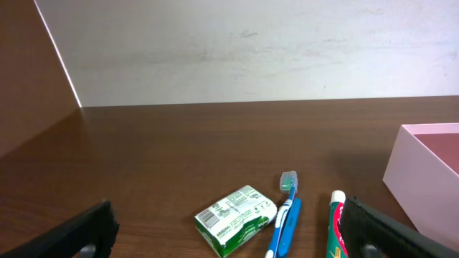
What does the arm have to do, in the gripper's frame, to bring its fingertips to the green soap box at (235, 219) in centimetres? 0.6cm right, 13.1cm down and 11.7cm forward
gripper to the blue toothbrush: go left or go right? right
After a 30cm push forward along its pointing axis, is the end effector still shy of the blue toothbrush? no
